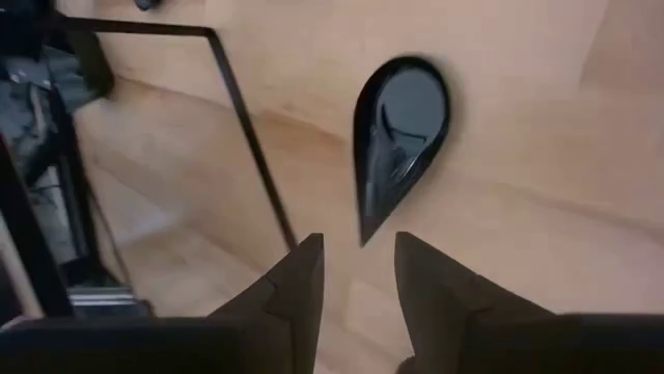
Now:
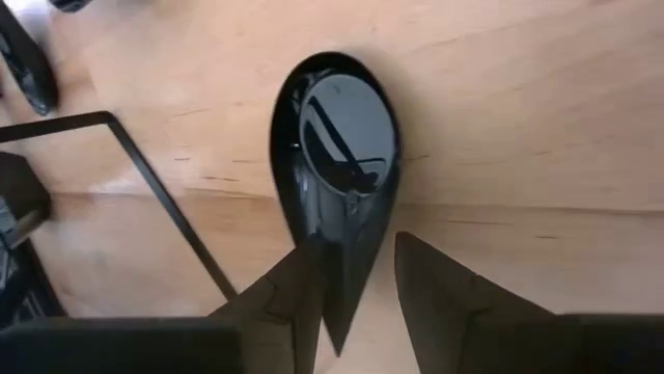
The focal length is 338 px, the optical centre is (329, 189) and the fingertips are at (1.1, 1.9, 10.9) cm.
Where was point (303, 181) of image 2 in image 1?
[373, 139]
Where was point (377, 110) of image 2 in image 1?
[440, 103]
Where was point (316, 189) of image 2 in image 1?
[379, 147]
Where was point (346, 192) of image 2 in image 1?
[397, 152]
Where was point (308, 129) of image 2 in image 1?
[383, 106]
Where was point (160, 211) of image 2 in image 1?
[232, 121]
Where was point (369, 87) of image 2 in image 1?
[440, 87]
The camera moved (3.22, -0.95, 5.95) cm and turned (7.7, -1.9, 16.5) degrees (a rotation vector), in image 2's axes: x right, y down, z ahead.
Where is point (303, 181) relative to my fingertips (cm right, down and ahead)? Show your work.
In image 1: (373, 139)
Lens distortion: small
With the camera's turn undone = (373, 139) rotated by (-7.7, 1.9, -16.5) degrees = (374, 172)
Parallax in x = 374 - 303 = 71 px
Pixels from centre = 374 - 329 = 45 px
Depth = (focal length * move right - pixels from centre * move ahead) / parallax = (338 * 3.22 - 45 * 5.95) / 71 = (1088.36 - 267.75) / 71 = 820.61 / 71 = 11.6 cm
Right of the camera = (x - centre x) * depth / focal length = (303 - 329) * 11.6 / 338 = -0.9 cm
Down from the camera = (y - centre y) * depth / focal length = (181 - 189) * 11.6 / 338 = -0.3 cm
Offset = (right, down, depth) - fingertips = (-0.9, -0.3, 11.6) - (1.1, 1.9, 10.9) = (-2.0, -2.2, 0.7) cm
Between the fingers? maybe
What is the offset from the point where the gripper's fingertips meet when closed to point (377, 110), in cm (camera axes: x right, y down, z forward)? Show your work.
In image 1: (440, 103)
Lens distortion: small
With the camera's turn undone = (440, 103) rotated by (-7.7, 1.9, -16.5) degrees = (427, 120)
Parallax in x = 427 - 377 = 50 px
Pixels from centre = 427 - 329 = 98 px
Depth = (focal length * move right - pixels from centre * move ahead) / parallax = (338 * 3.22 - 98 * 5.95) / 50 = (1088.36 - 583.1) / 50 = 505.26 / 50 = 10.1 cm
Right of the camera = (x - centre x) * depth / focal length = (377 - 329) * 10.1 / 338 = 1.4 cm
Down from the camera = (y - centre y) * depth / focal length = (110 - 189) * 10.1 / 338 = -2.4 cm
Offset = (right, down, depth) - fingertips = (1.4, -2.4, 10.1) - (1.1, 1.9, 10.9) = (0.3, -4.3, -0.8) cm
Between the fingers? no
